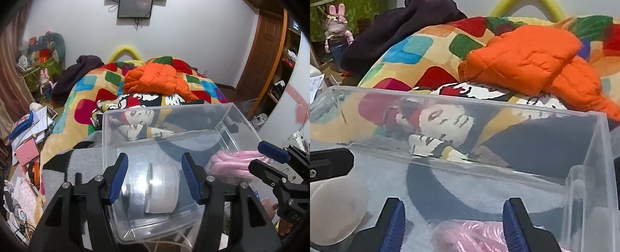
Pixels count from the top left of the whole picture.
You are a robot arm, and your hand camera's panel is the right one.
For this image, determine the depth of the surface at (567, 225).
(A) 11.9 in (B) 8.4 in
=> (B)
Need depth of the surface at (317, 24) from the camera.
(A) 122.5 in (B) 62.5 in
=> (B)
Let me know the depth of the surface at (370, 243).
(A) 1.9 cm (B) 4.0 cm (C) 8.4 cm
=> (C)
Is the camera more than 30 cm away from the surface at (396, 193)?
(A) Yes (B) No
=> (B)
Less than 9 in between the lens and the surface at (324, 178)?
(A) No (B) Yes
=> (B)
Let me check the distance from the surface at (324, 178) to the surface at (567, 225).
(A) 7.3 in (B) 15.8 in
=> (A)
